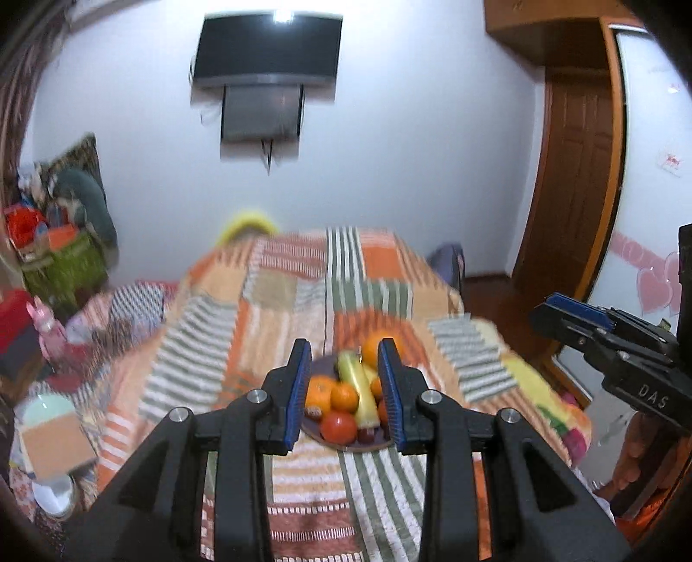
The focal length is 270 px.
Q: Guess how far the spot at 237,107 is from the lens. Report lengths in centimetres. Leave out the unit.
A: 99.7
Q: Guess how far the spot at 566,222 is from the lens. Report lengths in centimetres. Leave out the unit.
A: 147.3
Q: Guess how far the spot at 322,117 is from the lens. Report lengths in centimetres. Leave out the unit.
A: 120.9
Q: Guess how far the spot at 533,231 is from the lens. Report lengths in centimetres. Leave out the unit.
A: 181.6
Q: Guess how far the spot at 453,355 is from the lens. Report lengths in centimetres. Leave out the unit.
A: 46.5
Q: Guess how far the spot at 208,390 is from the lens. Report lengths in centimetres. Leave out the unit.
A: 35.5
